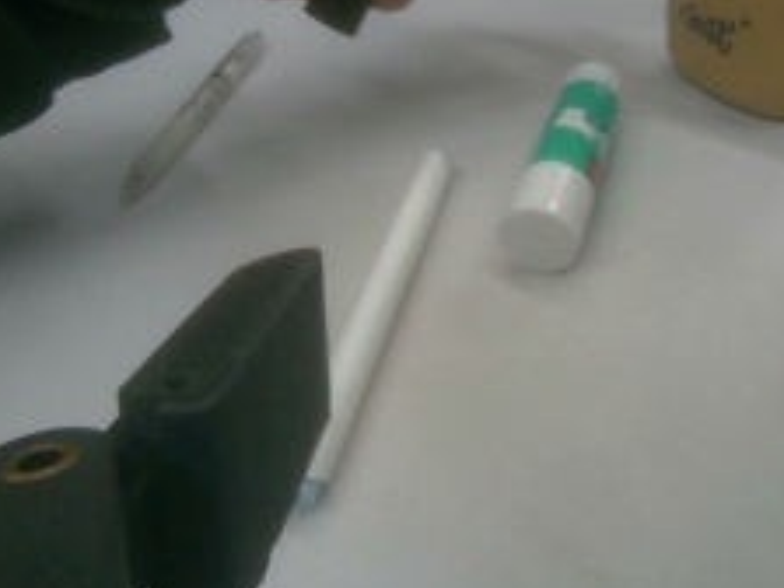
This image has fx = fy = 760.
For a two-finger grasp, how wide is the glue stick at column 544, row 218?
2.3 cm
